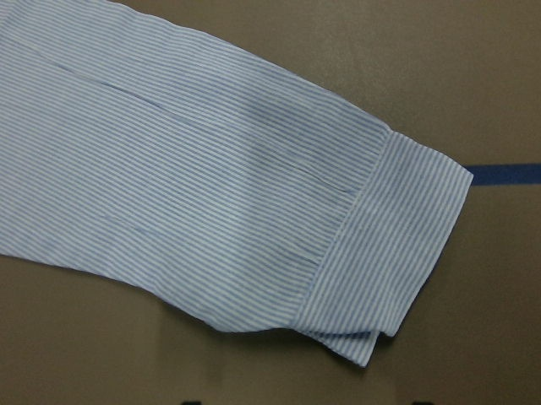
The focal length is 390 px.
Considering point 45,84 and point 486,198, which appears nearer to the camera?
point 486,198

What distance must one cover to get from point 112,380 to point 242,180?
0.116 m

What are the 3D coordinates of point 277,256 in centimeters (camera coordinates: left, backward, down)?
(-0.3, -18.6, 2.6)

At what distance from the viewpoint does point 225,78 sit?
0.720 ft

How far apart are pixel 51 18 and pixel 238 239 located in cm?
19.7

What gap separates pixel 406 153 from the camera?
18.9 cm

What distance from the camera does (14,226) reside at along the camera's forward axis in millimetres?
218

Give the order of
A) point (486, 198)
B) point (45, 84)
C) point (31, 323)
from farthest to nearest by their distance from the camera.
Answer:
point (45, 84) → point (31, 323) → point (486, 198)

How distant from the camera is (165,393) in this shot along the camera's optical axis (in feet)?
0.597

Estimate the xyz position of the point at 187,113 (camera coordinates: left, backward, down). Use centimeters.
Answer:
(4.7, -21.9, -4.9)

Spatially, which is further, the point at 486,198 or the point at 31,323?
the point at 31,323

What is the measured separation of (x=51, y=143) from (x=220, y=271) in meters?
0.131

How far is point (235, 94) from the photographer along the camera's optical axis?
216 mm

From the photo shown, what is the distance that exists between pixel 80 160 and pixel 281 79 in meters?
0.123

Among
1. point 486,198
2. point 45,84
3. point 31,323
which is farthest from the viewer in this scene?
point 45,84

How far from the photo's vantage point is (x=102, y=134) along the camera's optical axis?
224mm

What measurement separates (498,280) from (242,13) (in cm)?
19.6

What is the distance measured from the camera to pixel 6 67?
0.250 meters

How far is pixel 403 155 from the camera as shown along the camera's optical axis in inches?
7.45

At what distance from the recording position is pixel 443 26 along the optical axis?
0.679 ft

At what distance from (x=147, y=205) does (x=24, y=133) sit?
96 mm

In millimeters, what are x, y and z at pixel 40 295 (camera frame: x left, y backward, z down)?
(121, -205, 50)

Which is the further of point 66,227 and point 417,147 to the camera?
point 66,227
